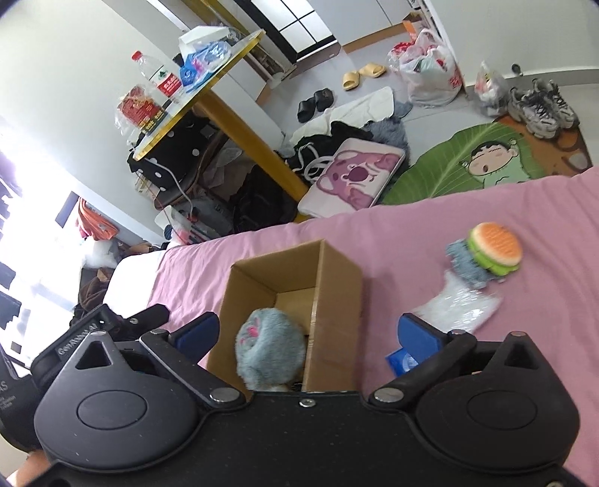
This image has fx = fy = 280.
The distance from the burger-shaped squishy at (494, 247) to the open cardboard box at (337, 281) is 16.1 centimeters.
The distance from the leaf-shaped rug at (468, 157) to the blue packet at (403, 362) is 87.0 centimeters.
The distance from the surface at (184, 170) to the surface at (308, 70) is 177.6 centimeters.
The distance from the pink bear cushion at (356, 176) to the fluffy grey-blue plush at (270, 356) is 81.0 centimeters.
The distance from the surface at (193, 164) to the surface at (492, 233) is 121.8 centimeters.
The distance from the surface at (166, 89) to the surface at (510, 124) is 116.7 centimeters.
